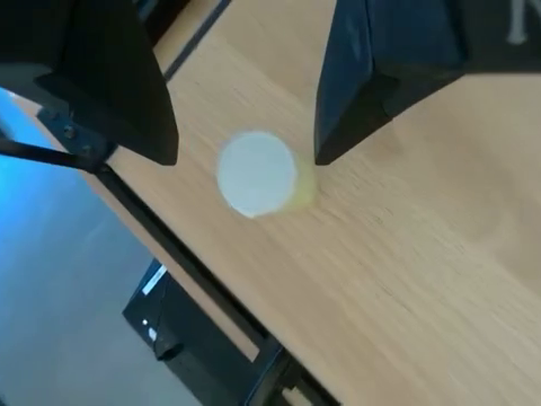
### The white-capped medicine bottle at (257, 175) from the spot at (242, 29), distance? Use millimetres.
109

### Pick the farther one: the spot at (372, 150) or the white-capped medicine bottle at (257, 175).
spot at (372, 150)

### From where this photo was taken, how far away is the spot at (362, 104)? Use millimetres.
70

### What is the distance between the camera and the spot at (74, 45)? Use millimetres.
64

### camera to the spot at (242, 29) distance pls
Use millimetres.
187

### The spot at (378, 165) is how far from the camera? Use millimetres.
163

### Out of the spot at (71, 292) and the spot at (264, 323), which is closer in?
spot at (264, 323)

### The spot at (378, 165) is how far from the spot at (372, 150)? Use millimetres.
7

